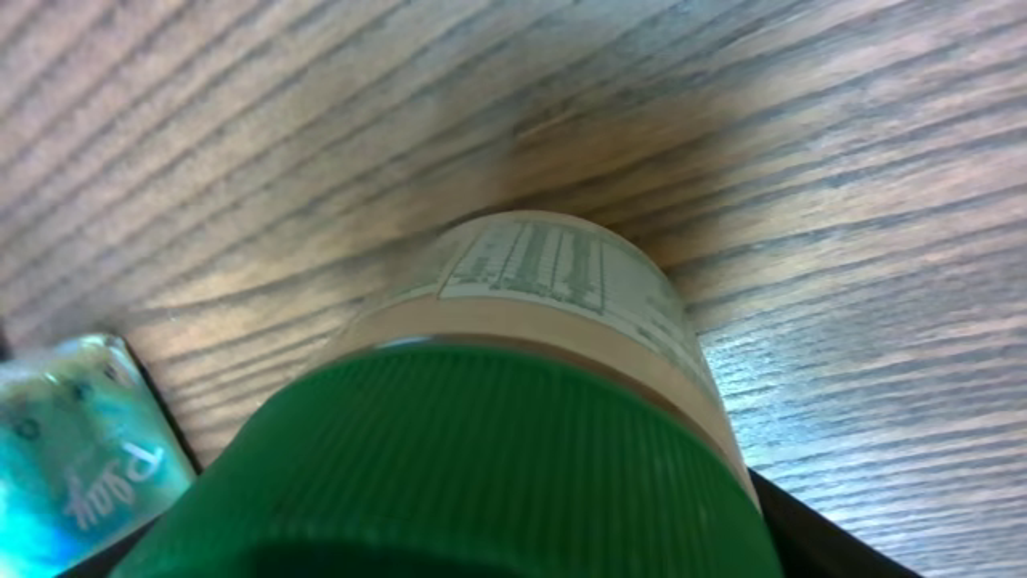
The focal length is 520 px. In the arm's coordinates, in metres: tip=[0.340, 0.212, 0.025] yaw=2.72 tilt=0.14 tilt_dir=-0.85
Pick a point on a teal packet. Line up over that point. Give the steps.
Teal packet: pixel (98, 471)
Spot straight below the gripper: (525, 386)
Gap right in the picture ≈ -0.100 m
Gap up in the picture ≈ -0.020 m
Picture right, in the arm's axes = (cos(yaw), sin(yaw)) = (cos(2.72), sin(2.72)) = (-0.912, 0.409)
Picture up, in the arm's axes = (-sin(yaw), cos(yaw)) = (-0.409, -0.912)
Move = gap right × picture right + gap up × picture up = -0.100 × (-0.912, 0.409) + (-0.020) × (-0.409, -0.912) = (0.099, -0.023) m
New position = tip + move = (0.340, 0.212) + (0.099, -0.023) = (0.439, 0.189) m
Distance to move = √(0.099² + (-0.023)²) = 0.102 m
Lined up already (within 0.02 m)? 0.102 ≥ 0.02, so no
